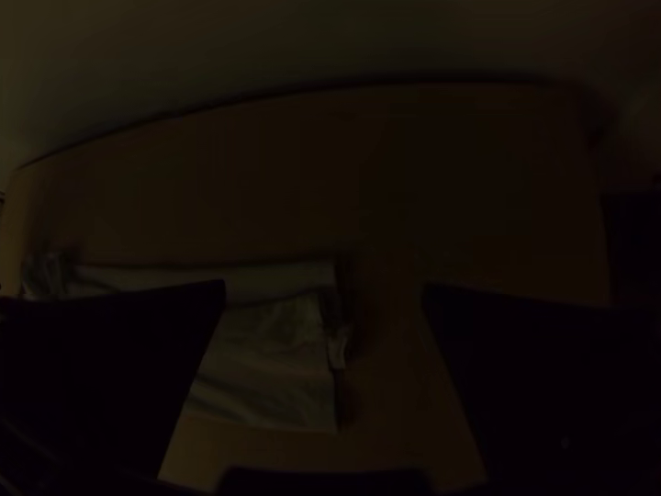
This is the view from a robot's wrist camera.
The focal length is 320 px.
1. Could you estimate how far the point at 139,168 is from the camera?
About 0.386 meters.
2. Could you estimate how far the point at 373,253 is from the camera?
About 0.313 meters.
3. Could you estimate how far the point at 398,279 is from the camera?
About 0.305 meters.
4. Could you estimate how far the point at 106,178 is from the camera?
About 0.398 meters.
